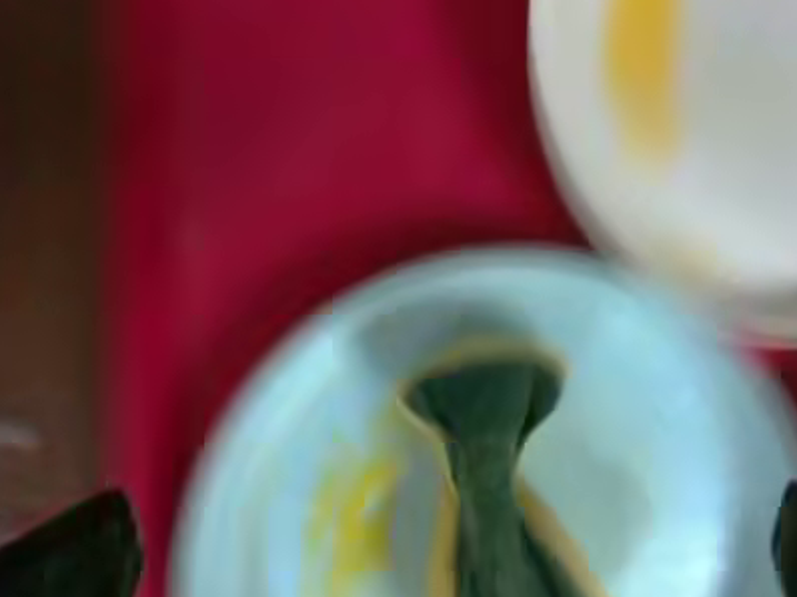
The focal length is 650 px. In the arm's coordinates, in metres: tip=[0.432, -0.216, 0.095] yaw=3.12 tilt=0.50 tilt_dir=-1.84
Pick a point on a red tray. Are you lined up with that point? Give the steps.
Red tray: at (325, 143)
Going straight down, the gripper lands at: (416, 423)
Gap right in the picture ≈ -0.028 m
Gap up in the picture ≈ 0.081 m
Picture right, in the arm's axes = (cos(yaw), sin(yaw)) = (cos(3.12), sin(3.12)) = (-1.000, 0.022)
Picture up, in the arm's axes = (-sin(yaw), cos(yaw)) = (-0.022, -1.000)
Move = gap right × picture right + gap up × picture up = -0.028 × (-1.000, 0.022) + 0.081 × (-0.022, -1.000) = (0.026, -0.082) m
Target = tip + move = (0.432, -0.216) + (0.026, -0.082) = (0.458, -0.298) m
Distance to move = √(0.026² + (-0.082)²) = 0.086 m
Lined up (within 0.02 m)? 0.086 ≥ 0.02, so no
